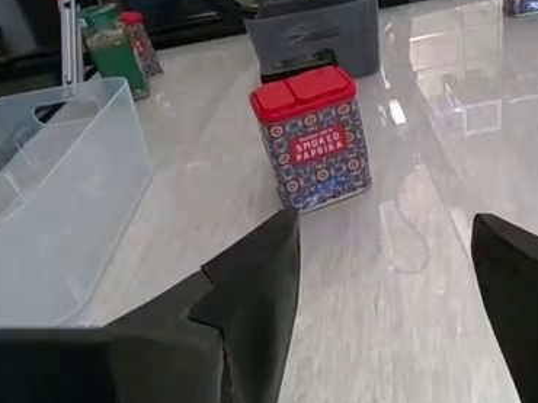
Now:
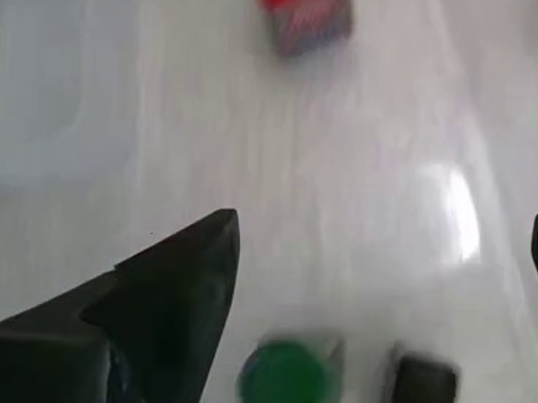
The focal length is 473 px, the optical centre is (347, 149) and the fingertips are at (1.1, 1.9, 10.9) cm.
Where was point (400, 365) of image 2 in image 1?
out of view
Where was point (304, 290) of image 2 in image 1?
out of view
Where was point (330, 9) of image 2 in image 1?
[339, 139]
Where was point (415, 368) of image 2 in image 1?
out of view
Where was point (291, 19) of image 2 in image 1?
[292, 143]
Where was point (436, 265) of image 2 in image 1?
out of view
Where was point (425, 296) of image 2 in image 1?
out of view
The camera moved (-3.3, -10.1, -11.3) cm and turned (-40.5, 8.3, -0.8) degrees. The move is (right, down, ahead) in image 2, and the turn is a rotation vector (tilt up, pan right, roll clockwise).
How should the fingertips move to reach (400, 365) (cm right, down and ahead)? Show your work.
Match in image 1: out of view, so can't triangulate
Depth by eye ≈ 29.9 cm
Right of the camera ≈ 3.4 cm
Down from the camera ≈ 13.8 cm
From the fingertips = (right, down, depth) − fingertips = (3.4, 13.8, 29.9) − (1.1, 1.9, 10.9) = (2.3, 11.9, 19.0) cm
Between the fingers? no
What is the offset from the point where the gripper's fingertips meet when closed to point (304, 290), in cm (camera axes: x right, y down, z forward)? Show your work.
Match in image 1: out of view, so can't triangulate
Depth by eye ≈ 32.4 cm
Right of the camera = (x − centre x) × depth / focal length = (304 − 347) × 32.4 / 473 = -2.9 cm
Down from the camera = (y − centre y) × depth / focal length = (290 − 149) × 32.4 / 473 = 9.7 cm
From the fingertips = (right, down, depth) − fingertips = (-2.9, 9.7, 32.4) − (1.1, 1.9, 10.9) = (-4.0, 7.8, 21.5) cm
Between the fingers? no
